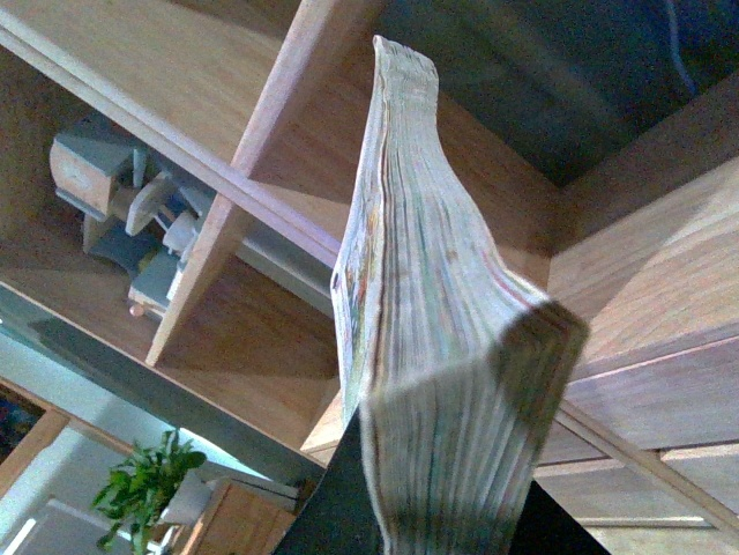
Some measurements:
Q: Estimate the distance that separates the paperback at pixel (433, 312) and the grey wooden model at pixel (127, 221). Use centimetres.
A: 62 cm
Q: Based on this photo, what's the distance between the point at (151, 127) and the point at (296, 227)? Use centimetres.
A: 14 cm
Q: What is the direct line distance between the point at (251, 306) and the point at (714, 451)? Use centimetres.
A: 81 cm
